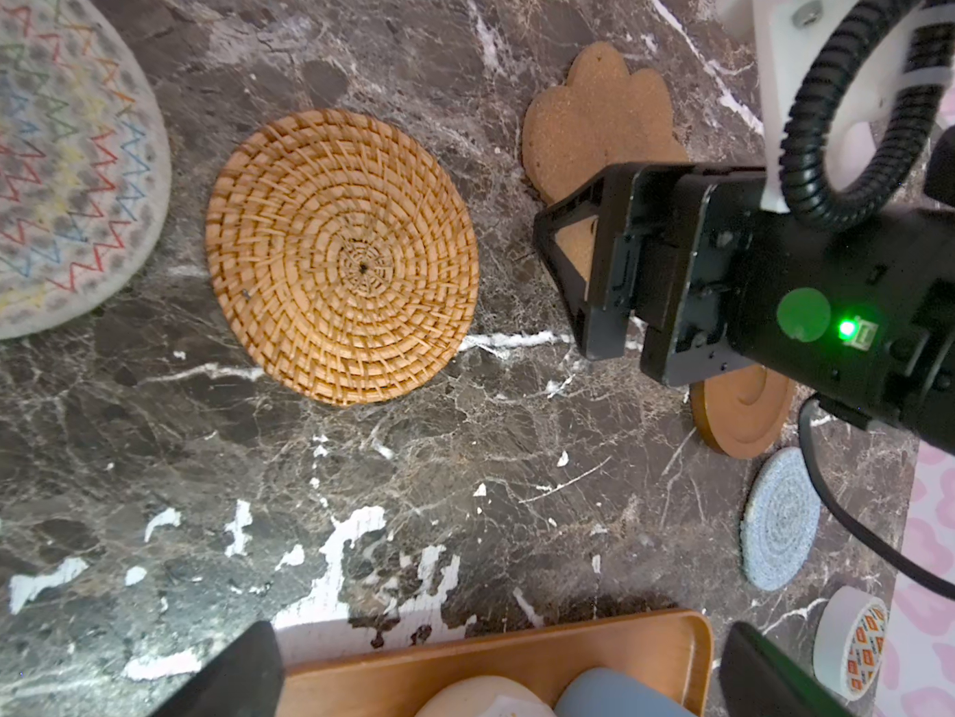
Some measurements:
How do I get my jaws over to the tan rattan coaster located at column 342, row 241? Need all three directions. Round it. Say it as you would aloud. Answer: Left by six centimetres, up by five centimetres, forward by twelve centimetres
